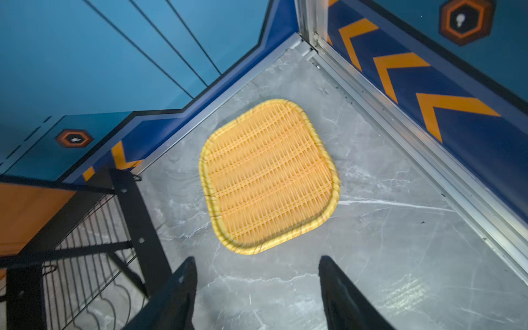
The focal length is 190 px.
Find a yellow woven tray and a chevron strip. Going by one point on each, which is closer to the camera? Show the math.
Yellow woven tray: at (268, 174), depth ≈ 30.3 cm
Chevron strip: at (429, 101), depth ≈ 25.0 cm
Comparison: 25.0 < 30.3
Answer: chevron strip
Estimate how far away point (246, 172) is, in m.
0.316
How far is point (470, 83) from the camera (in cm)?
19.4
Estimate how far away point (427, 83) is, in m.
0.239
